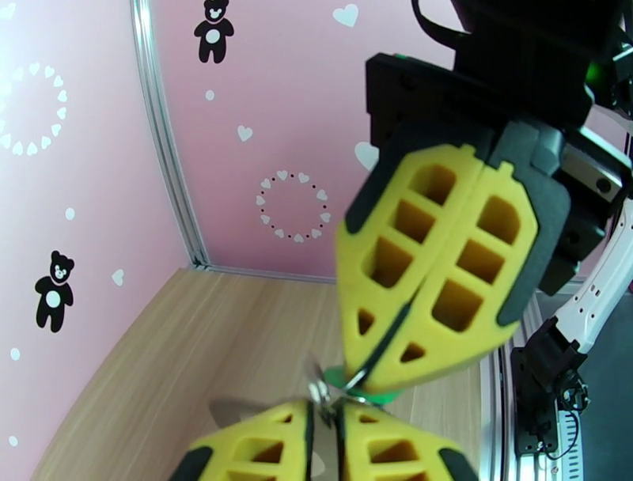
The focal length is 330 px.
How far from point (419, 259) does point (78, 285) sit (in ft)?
2.168

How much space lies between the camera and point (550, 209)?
0.066 meters

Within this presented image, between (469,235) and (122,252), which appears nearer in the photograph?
(469,235)

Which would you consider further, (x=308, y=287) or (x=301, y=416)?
(x=308, y=287)

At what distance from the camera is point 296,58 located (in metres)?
0.540

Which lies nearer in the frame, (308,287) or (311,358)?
(311,358)

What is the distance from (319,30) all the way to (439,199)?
56.4 cm

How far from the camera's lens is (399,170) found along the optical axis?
7.9 centimetres

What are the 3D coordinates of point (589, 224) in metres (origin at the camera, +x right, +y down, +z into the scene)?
(0.090, -0.008, 0.085)

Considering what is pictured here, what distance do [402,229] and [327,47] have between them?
560 millimetres

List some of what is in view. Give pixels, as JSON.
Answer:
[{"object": "green-headed key", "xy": [380, 399]}, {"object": "silvery ring", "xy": [319, 389]}]

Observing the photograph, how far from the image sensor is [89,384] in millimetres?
483

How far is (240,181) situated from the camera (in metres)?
0.715

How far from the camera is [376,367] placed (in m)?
0.071

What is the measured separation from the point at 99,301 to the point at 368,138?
0.628m

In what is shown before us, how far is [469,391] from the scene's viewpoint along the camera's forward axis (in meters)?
0.425

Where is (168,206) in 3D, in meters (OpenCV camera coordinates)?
(-0.392, -0.103, 0.756)

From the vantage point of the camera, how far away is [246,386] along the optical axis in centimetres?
48.5
